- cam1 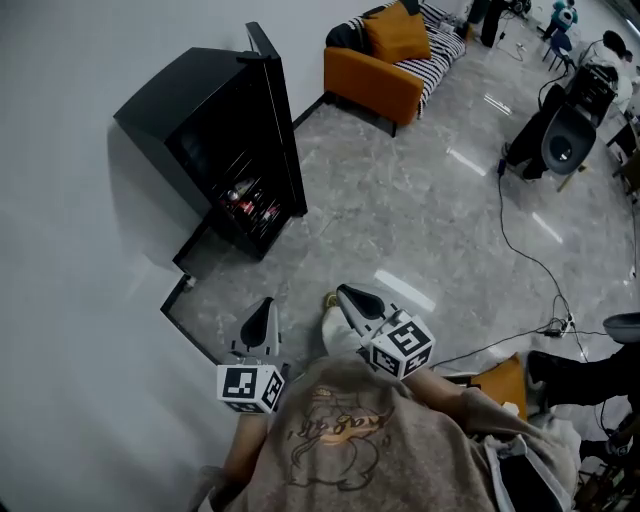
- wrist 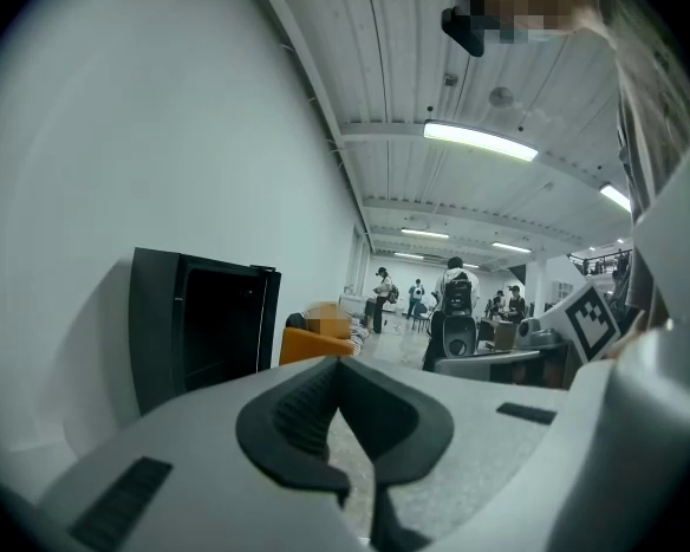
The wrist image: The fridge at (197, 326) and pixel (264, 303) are 35 centimetres apart.
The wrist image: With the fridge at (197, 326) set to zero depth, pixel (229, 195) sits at 17 centimetres.
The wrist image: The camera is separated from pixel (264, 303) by 66 centimetres.
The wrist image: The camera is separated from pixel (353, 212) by 356 centimetres.
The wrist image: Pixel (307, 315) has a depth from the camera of 189 centimetres.
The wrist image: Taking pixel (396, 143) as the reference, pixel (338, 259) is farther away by 115 centimetres.
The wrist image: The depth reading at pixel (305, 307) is 201 centimetres.
